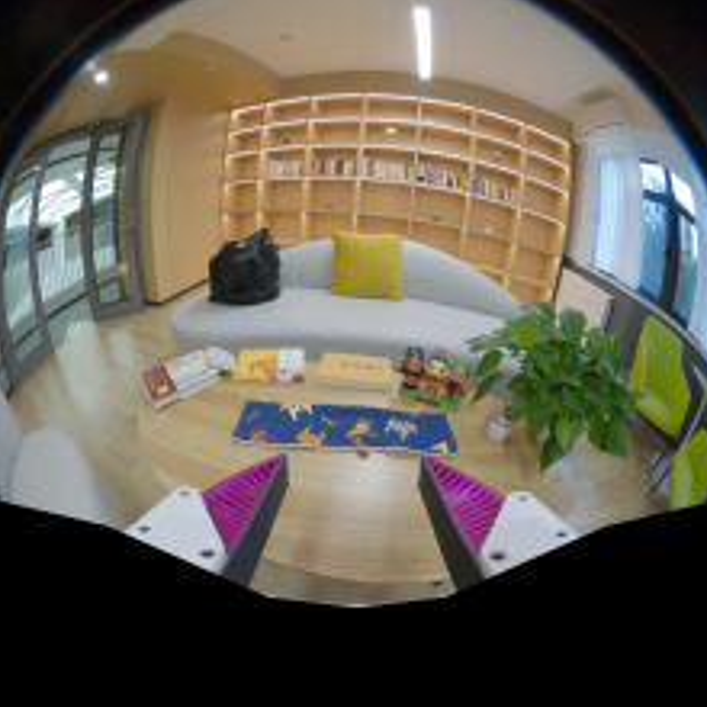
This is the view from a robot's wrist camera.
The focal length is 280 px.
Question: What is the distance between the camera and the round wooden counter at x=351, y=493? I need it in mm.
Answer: ~468 mm

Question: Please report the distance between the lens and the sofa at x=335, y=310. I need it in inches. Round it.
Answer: ~53 in

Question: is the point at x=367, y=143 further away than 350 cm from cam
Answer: no

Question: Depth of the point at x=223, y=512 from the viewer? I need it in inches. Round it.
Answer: ~3 in

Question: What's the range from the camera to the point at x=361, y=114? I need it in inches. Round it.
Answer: ~77 in

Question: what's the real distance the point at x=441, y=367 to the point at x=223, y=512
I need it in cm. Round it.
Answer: ~65 cm

